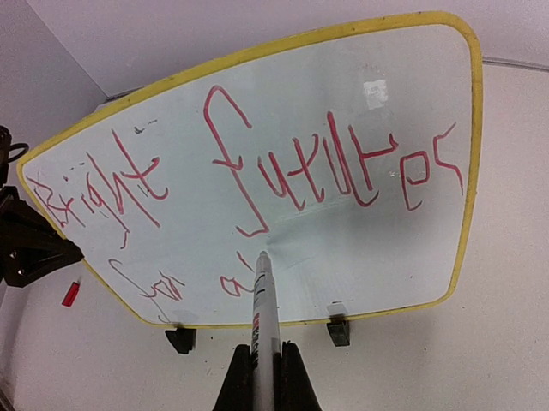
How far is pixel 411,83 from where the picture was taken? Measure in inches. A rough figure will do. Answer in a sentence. Pixel 411,83 appears at a camera distance of 4 in.
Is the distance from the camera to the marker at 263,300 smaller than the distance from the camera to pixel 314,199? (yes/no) Yes
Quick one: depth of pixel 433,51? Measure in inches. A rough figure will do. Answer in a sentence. The image puts pixel 433,51 at a depth of 4 in.
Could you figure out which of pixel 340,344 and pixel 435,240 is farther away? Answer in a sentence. Depth comparison of pixel 340,344 and pixel 435,240: the farther is pixel 340,344.
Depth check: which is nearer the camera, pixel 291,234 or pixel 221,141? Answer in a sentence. Of pixel 291,234 and pixel 221,141, the lower depth value goes to pixel 221,141.
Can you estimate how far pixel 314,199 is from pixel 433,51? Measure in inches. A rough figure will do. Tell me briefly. Straight-line distance, pixel 433,51 to pixel 314,199: 4 in.
